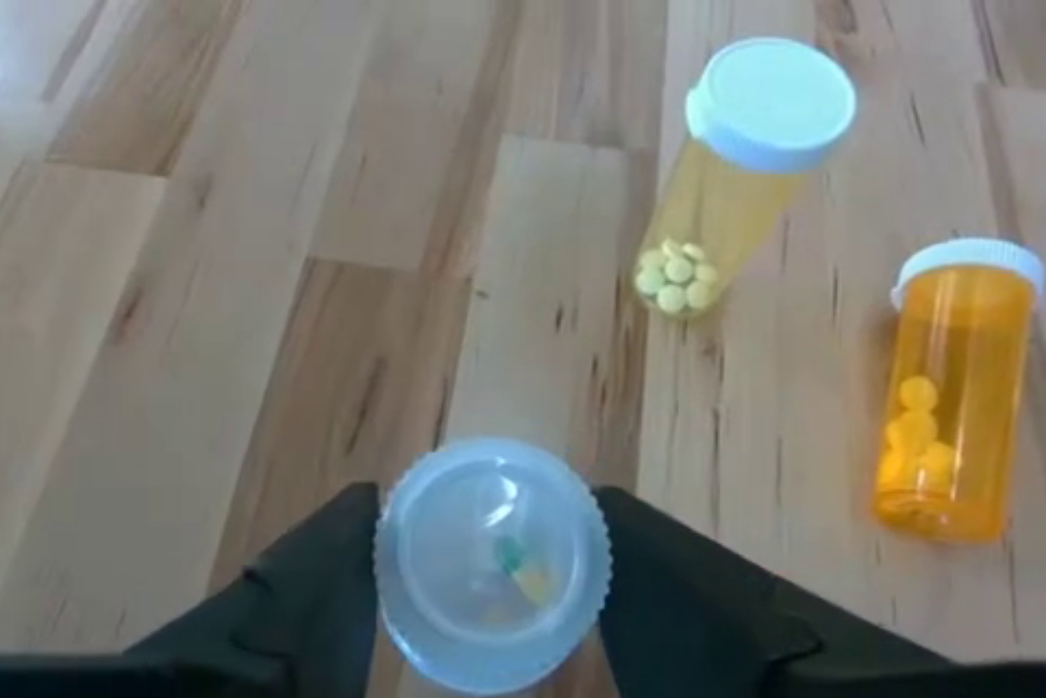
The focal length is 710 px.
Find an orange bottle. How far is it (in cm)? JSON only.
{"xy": [953, 392], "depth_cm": 14.9}
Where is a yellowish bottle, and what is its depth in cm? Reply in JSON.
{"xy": [736, 168], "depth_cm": 12.6}
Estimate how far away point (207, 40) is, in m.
0.22
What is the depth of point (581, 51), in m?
0.21
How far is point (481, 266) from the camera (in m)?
0.18
